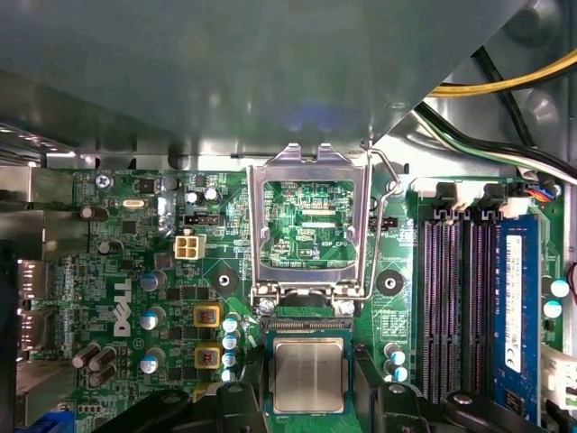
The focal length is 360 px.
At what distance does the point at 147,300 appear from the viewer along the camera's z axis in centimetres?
16.1

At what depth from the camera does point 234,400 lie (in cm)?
10.1

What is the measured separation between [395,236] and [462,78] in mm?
85

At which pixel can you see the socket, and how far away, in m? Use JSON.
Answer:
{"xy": [306, 326], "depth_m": 0.156}

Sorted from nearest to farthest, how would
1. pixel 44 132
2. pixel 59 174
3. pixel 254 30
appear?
pixel 254 30
pixel 44 132
pixel 59 174

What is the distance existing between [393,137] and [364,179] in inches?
1.64

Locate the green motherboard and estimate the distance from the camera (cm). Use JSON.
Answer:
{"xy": [116, 271], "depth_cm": 16.1}

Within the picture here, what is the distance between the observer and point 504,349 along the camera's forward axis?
0.147 meters

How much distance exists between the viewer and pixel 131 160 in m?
0.169

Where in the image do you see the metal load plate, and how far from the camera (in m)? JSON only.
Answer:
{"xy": [306, 162], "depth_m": 0.143}

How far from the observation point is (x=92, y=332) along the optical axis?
0.161 m

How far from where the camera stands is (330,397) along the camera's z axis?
5.96 inches

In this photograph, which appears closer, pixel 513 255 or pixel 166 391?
pixel 166 391

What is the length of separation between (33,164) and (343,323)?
0.160 meters

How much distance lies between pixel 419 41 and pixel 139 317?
15.4 cm

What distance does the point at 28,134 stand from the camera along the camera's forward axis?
13.2cm

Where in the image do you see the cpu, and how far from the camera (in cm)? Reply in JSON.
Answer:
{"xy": [308, 374], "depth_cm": 15.1}

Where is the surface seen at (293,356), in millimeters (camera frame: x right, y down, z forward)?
(2, 58, 151)

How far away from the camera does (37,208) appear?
0.452 ft

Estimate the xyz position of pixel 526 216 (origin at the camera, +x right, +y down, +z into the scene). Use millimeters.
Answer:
(92, -2, 137)

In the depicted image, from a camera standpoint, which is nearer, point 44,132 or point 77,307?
point 44,132
